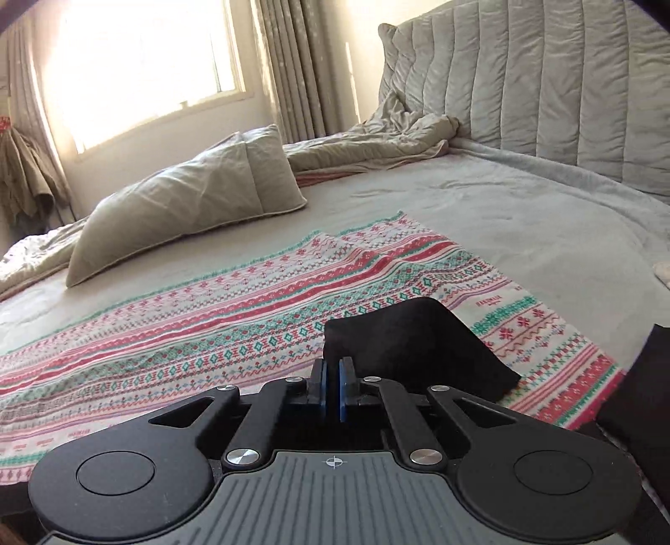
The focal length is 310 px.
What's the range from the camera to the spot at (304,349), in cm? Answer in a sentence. The camera is separated from the spot at (304,349) by 29.9 centimeters.
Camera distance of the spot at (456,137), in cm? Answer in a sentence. Judging by eye, the spot at (456,137) is 89.0 centimeters from the camera.
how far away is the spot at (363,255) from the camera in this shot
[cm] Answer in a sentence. The spot at (363,255) has a depth from the camera of 41.5 centimeters.
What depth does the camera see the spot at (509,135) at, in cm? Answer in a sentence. The distance from the camera to the spot at (509,135) is 70.2 centimeters.
